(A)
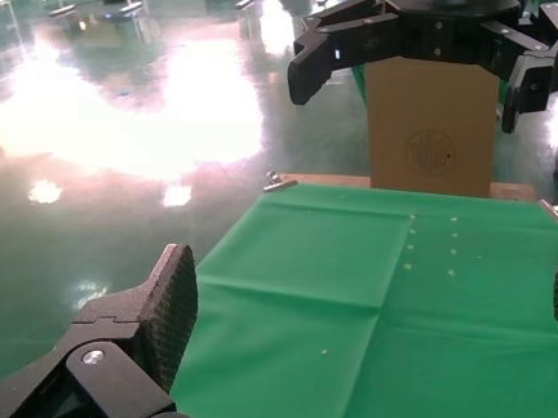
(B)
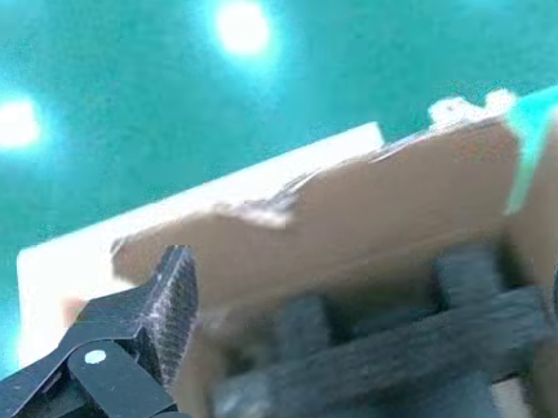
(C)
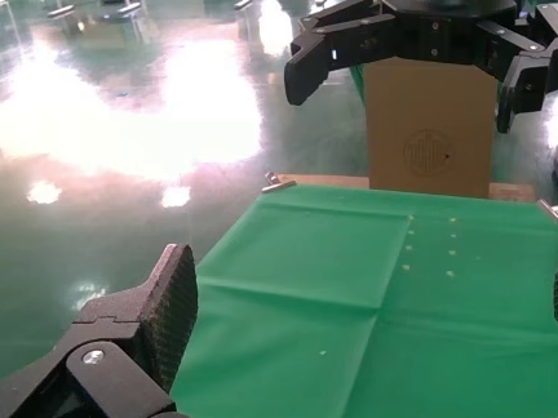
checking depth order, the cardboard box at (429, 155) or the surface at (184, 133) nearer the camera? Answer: The cardboard box at (429, 155).
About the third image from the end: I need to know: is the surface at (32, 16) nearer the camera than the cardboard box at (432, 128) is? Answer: No.
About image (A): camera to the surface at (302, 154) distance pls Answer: Around 286 centimetres.
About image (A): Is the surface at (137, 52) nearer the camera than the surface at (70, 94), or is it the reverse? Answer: The surface at (70, 94).
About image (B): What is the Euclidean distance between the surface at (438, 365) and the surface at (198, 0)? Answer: Around 46 centimetres.
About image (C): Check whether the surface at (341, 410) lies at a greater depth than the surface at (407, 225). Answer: No.
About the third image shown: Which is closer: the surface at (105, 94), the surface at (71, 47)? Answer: The surface at (105, 94).
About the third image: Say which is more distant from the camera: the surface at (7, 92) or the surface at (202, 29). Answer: The surface at (202, 29).
